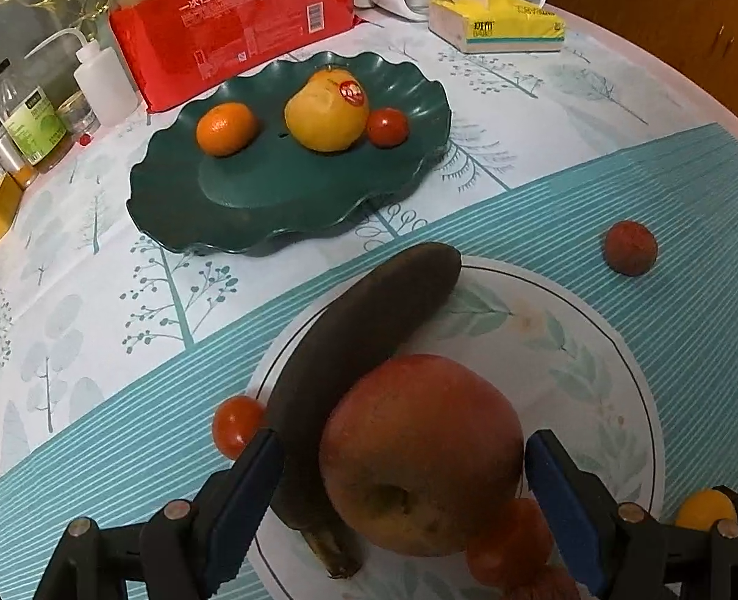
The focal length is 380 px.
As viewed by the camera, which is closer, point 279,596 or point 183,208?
point 279,596

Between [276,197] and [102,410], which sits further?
[276,197]

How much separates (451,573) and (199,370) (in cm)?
15.5

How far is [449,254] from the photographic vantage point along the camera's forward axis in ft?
0.582

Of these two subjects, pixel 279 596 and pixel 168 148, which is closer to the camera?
pixel 279 596

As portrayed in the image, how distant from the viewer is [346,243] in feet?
0.691

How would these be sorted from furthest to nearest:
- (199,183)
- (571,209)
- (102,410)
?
(199,183), (571,209), (102,410)

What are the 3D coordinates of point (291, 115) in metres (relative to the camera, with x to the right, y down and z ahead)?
(-0.051, -0.119, 0.218)

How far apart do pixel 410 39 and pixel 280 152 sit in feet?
0.868

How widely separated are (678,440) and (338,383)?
169 mm

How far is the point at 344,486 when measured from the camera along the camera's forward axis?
9.8cm

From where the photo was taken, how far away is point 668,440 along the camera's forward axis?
5.15 inches

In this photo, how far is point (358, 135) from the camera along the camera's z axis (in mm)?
232

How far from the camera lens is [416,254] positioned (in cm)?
17.0

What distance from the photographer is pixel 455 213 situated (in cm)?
21.4

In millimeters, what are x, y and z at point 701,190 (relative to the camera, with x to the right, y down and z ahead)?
(276, -104, 215)

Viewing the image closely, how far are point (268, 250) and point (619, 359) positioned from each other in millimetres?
202

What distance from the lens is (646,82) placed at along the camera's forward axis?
0.315 metres

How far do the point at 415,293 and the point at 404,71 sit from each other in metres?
0.223

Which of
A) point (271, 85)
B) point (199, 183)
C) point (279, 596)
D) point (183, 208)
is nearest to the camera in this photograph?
point (279, 596)

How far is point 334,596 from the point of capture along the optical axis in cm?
11.9

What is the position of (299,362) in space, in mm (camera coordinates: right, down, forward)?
(-27, 24, 143)

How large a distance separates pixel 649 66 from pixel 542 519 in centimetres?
59.2
